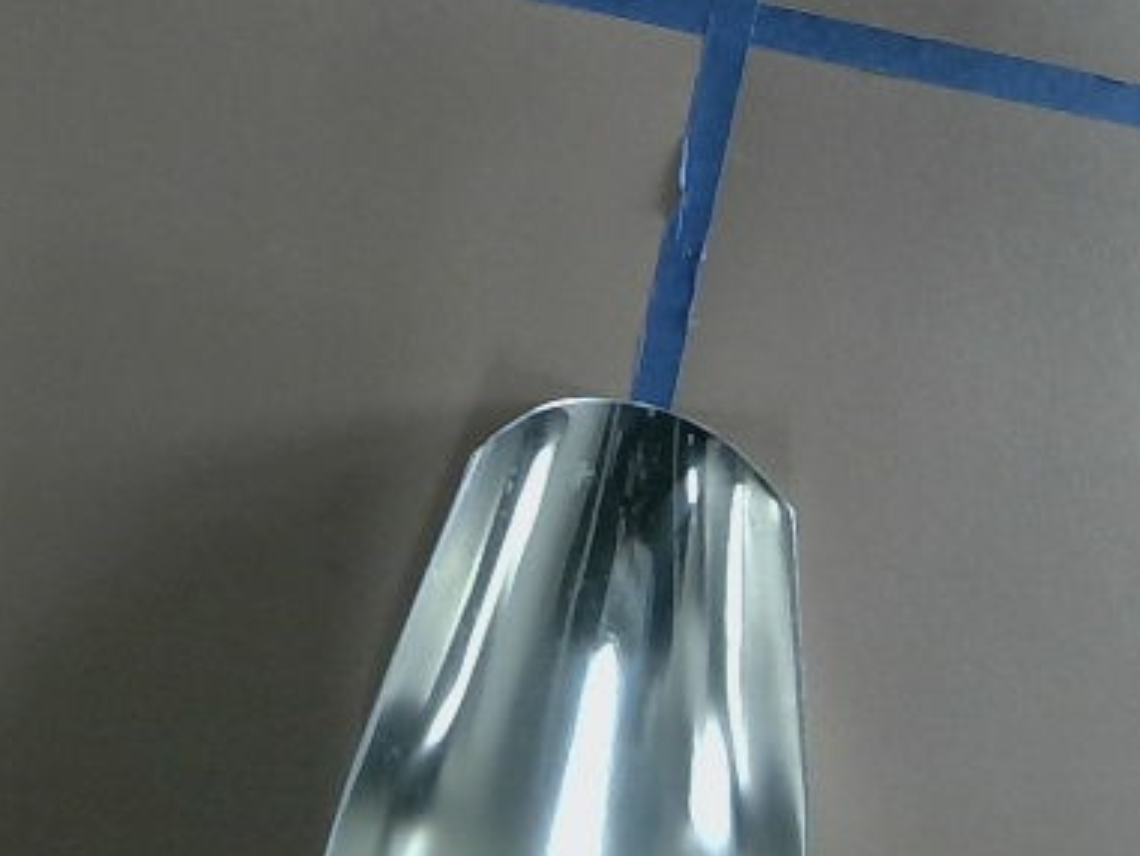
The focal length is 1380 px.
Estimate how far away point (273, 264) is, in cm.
30.8
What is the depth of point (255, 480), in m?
0.309
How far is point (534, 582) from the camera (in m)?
0.290
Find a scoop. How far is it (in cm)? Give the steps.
Location: (572, 785)
Endpoints: (387, 677), (797, 677)
Span in pixels = 797 - 387 = 410 px
Real span ~ 8.8 cm
Depth = focal length * real span / span in pixels = 1380 * 8.8 / 410 = 29.6 cm
